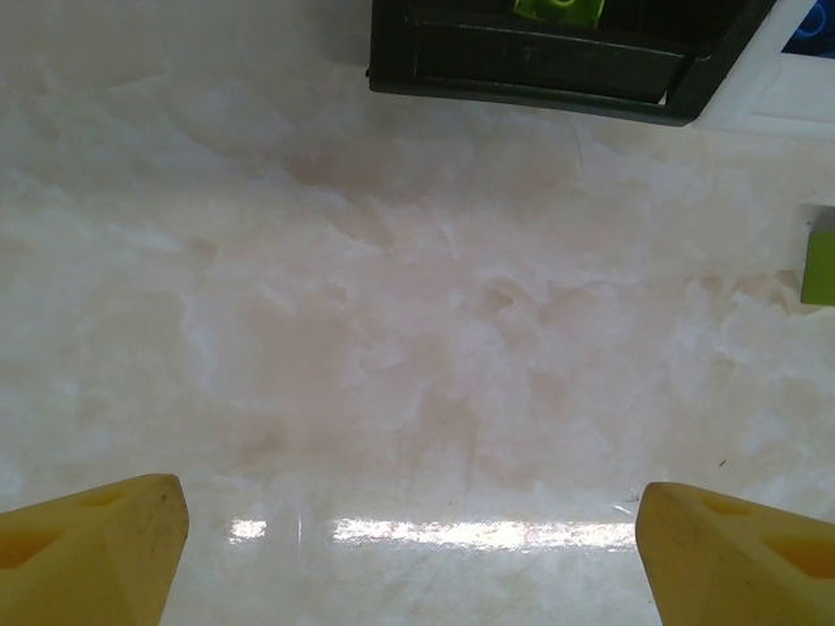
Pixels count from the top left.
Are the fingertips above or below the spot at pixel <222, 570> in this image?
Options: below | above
above
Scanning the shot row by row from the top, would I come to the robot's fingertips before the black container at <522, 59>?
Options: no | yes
no
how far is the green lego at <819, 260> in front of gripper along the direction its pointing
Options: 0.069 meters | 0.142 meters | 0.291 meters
0.142 meters
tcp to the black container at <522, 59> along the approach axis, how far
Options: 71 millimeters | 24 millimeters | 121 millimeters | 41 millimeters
121 millimeters
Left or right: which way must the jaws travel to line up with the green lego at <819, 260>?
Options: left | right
right
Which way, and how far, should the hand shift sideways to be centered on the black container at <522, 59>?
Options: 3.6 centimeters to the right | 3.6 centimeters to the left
3.6 centimeters to the right
